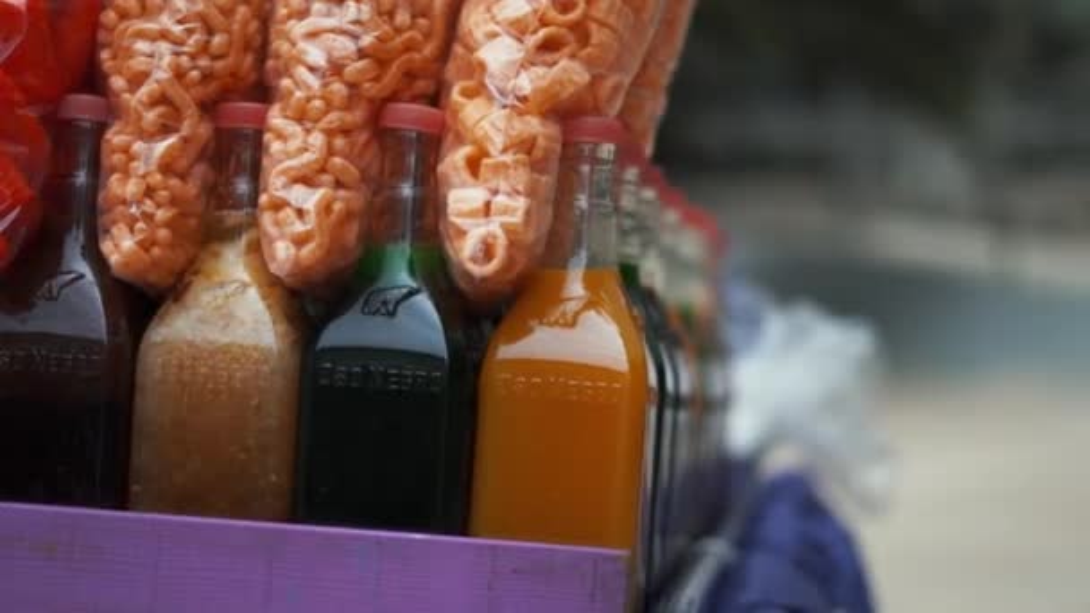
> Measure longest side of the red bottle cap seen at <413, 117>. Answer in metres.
~0.034 metres
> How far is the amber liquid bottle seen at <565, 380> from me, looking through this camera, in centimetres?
~113.9 centimetres
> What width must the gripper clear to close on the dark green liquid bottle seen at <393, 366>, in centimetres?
~8.2 centimetres
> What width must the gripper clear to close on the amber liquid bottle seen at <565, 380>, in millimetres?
~80 millimetres
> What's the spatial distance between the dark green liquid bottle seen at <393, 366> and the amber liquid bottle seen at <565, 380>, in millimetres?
~84 millimetres
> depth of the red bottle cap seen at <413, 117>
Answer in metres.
~1.171 metres
